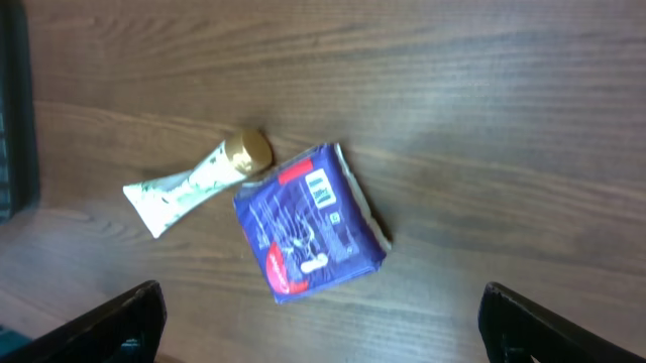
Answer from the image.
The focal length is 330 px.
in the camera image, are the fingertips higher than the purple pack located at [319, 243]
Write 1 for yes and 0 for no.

0

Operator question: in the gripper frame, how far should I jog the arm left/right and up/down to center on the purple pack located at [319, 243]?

left 0.002 m, down 0.113 m

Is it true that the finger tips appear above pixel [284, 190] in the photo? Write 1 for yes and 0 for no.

0

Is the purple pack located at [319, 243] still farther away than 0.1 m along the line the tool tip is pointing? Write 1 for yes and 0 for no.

1

